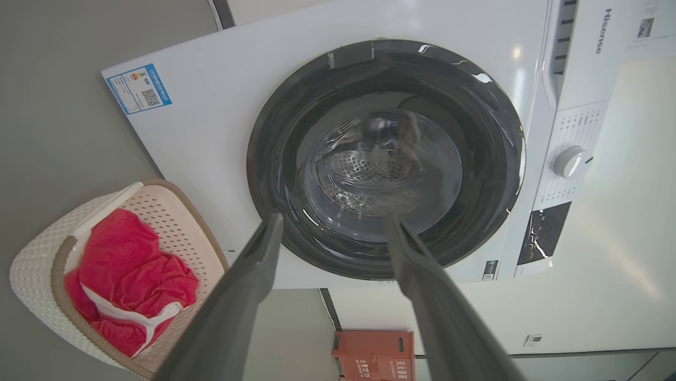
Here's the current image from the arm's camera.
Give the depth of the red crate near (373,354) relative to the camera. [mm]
2068 millimetres

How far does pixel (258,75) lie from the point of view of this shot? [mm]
449 millimetres

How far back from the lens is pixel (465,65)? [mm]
399 millimetres

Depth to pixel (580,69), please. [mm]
421 millimetres

